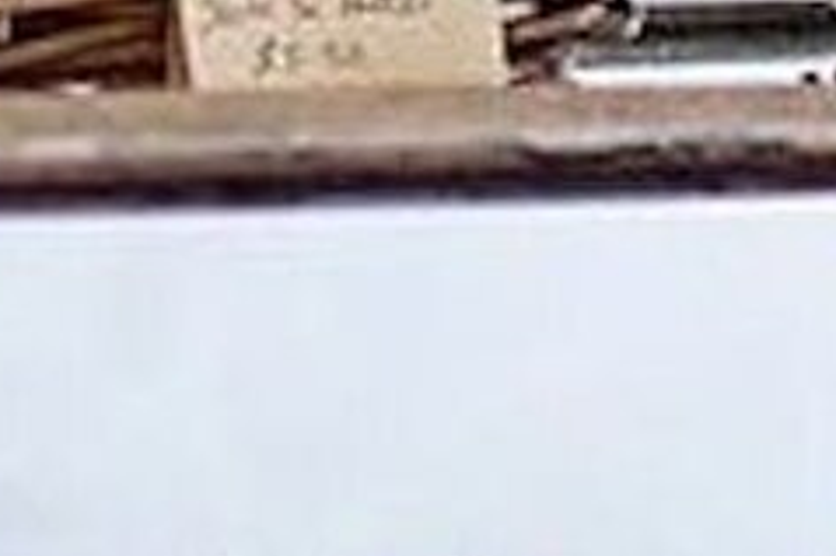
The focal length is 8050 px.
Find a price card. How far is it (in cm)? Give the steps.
Pixel: (341, 8)
Edge pixels: (176, 12), (498, 8)
Apparent size = √((498 − 176)² + (12 − 8)²) = 322 px
Real size ≈ 8.0 cm
Depth = focal length × real size ÷ apparent size = 8050 × 8.0 ÷ 322 = 200.0 cm
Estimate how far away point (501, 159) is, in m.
1.922
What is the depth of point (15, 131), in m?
1.883
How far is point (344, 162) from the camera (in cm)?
191.0
